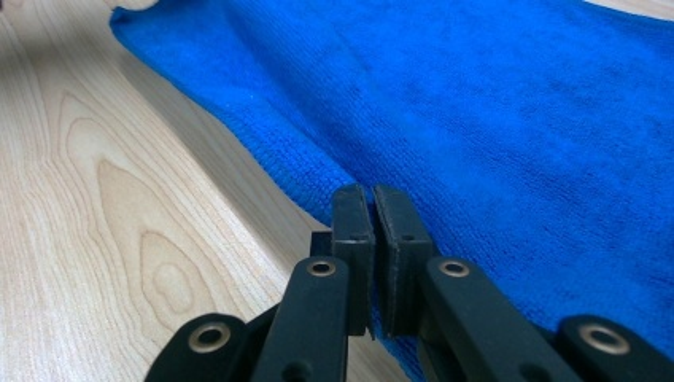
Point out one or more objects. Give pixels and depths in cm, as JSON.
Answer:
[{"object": "blue cloth", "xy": [491, 102], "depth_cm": 19.0}]

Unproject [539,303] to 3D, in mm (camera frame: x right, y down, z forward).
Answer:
(68, 37, 114)

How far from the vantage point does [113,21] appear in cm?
23.5

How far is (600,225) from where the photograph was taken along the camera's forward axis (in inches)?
5.82

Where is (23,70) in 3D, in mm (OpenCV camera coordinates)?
(-210, -81, 230)

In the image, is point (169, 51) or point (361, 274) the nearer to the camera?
point (361, 274)

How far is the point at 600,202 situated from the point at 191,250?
0.182m

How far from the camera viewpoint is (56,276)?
0.146 meters

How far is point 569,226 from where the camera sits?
0.479 feet

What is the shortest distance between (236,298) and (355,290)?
0.250 feet

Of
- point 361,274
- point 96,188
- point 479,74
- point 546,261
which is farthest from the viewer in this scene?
point 479,74

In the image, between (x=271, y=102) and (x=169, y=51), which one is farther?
(x=169, y=51)

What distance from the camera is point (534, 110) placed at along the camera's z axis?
18.6 centimetres

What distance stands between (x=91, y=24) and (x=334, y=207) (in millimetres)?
281

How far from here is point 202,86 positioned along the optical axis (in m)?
0.193

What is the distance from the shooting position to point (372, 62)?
212 millimetres

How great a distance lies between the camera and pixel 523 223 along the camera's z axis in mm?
143

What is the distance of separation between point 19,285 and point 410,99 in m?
0.204
